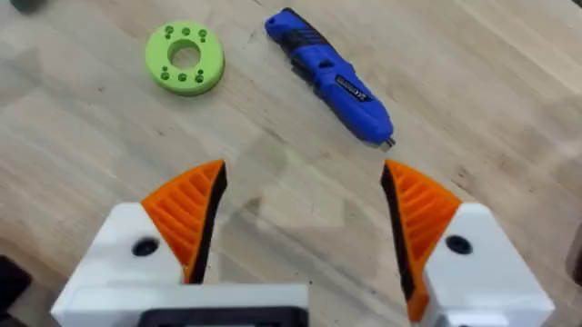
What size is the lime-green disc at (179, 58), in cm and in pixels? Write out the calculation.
Real size: about 8.9 cm
Edges: (145, 58), (224, 58)
Apparent size = 224 - 145 = 79 px
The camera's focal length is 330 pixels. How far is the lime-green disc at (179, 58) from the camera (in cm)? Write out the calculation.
Distance from the camera = focal length * real size / apparent size = 330 * 8.9 / 79 = 37.2 cm
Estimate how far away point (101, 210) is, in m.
0.371
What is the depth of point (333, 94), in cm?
39.4
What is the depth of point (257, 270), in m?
0.386
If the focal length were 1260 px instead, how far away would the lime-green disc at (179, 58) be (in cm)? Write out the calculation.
Distance from the camera = focal length * real size / apparent size = 1260 * 8.9 / 79 = 141.9 cm
